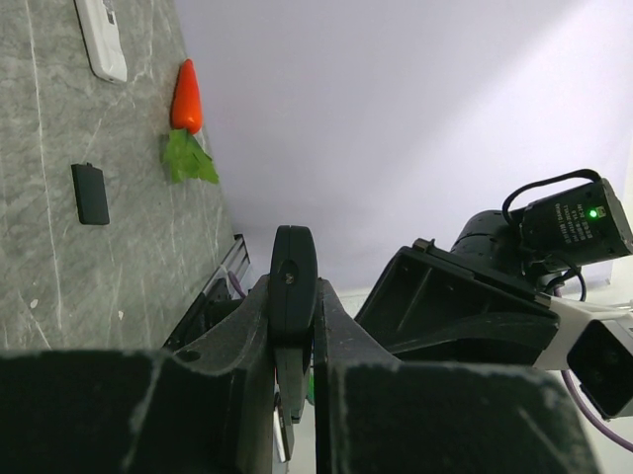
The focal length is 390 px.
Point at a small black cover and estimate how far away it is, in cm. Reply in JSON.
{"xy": [86, 177], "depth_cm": 36.5}
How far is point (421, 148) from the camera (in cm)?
77.4
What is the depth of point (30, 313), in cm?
28.6
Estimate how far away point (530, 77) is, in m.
0.72
